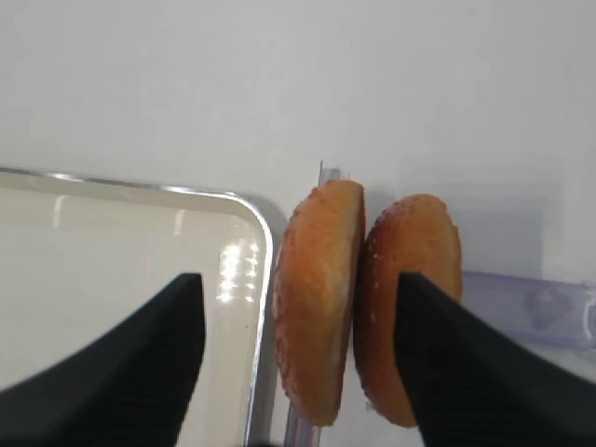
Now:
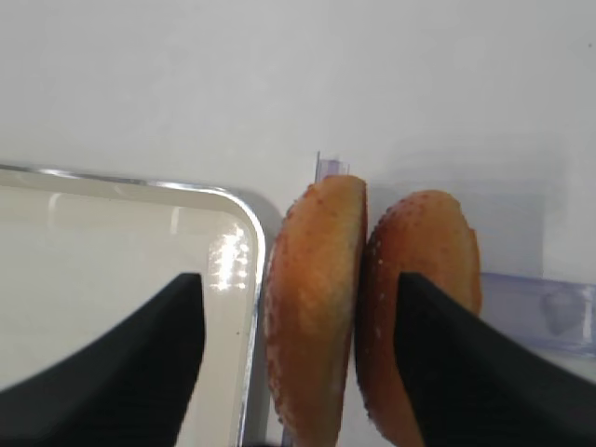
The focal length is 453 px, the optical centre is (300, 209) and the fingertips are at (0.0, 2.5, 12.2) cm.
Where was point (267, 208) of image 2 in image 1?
[274, 211]
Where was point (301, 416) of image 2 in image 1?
[305, 385]
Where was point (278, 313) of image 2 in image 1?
[287, 295]
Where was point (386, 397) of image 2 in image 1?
[380, 375]
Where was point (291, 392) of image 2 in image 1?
[296, 364]
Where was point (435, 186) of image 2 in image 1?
[428, 192]
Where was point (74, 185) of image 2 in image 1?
[79, 188]
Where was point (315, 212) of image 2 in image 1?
[318, 210]
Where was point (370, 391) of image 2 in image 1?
[366, 372]
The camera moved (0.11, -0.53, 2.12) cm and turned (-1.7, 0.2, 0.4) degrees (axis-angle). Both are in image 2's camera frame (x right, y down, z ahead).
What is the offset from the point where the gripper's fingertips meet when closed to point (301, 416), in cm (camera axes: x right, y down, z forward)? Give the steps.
Same point in image 1: (305, 385)
Lens distortion: small
With the camera's turn undone = (305, 385) rotated by (1.7, -0.2, -0.4) degrees = (305, 370)
Disparity in y = 370 - 416 = -46 px
Pixels from centre = 370 - 209 = 161 px
Depth = (focal length * move down - pixels from centre * move ahead) / disparity = (453 * (-0.53) - 161 * 2.12) / (-46) = (-240.09 - 341.32) / (-46) = -581.41 / (-46) = 12.6 cm
Right of the camera = (x - centre x) * depth / focal length = (301 - 300) * 12.6 / 453 = 0.0 cm
Down from the camera = (y - centre y) * depth / focal length = (416 - 209) * 12.6 / 453 = 5.8 cm
Offset = (right, down, depth) - fingertips = (0.0, 5.8, 12.6) - (0.0, 2.5, 12.2) = (0.0, 3.3, 0.4) cm
Would the fingertips close on that exact spot? no
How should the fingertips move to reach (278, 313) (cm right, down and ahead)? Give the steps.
Same point in image 1: (287, 295)
Lens distortion: small
With the camera's turn undone = (287, 295) rotated by (1.7, -0.2, -0.4) degrees = (286, 281)
Disparity in y = 281 - 313 = -32 px
Pixels from centre = 281 - 209 = 72 px
Depth = (focal length * move down - pixels from centre * move ahead) / disparity = (453 * (-0.53) - 72 * 2.12) / (-32) = (-240.09 - 152.64) / (-32) = -392.73 / (-32) = 12.3 cm
Right of the camera = (x - centre x) * depth / focal length = (278 - 300) * 12.3 / 453 = -0.6 cm
Down from the camera = (y - centre y) * depth / focal length = (313 - 209) * 12.3 / 453 = 2.8 cm
Offset = (right, down, depth) - fingertips = (-0.6, 2.8, 12.3) - (0.0, 2.5, 12.2) = (-0.6, 0.3, 0.1) cm
Would the fingertips close on that exact spot? yes
